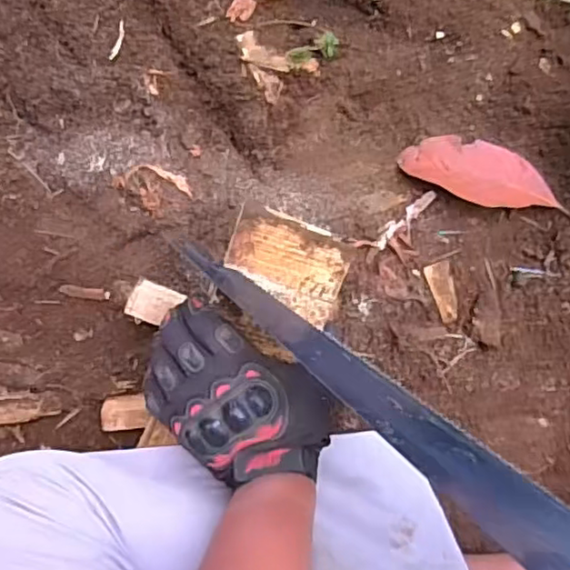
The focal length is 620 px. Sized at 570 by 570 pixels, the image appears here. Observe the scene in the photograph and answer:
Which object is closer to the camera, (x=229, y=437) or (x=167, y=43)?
(x=229, y=437)

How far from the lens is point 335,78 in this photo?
618 mm

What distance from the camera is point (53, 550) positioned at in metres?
0.38

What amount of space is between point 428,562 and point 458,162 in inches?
13.87

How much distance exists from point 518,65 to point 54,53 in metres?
0.48

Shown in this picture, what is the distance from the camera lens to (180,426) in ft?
1.54

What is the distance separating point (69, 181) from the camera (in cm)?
61.5

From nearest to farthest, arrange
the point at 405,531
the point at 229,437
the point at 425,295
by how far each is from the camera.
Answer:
the point at 229,437 < the point at 405,531 < the point at 425,295

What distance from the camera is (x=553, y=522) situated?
334 mm

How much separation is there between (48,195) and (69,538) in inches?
13.87

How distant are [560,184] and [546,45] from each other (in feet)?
0.51

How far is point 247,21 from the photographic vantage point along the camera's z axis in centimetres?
65.1

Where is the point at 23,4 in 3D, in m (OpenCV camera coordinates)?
(-0.283, -0.303, 0.655)

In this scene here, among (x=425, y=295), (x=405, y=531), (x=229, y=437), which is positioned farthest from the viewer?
(x=425, y=295)

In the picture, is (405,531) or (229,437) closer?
(229,437)

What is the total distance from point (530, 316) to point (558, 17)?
1.127 feet

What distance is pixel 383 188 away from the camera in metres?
0.60

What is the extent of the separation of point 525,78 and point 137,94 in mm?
396

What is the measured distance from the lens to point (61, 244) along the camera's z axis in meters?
0.61

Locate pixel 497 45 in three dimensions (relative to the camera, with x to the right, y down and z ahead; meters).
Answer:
(0.221, -0.249, 0.642)

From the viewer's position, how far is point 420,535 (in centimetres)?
51.4

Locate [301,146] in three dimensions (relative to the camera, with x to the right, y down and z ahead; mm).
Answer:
(16, -137, 614)
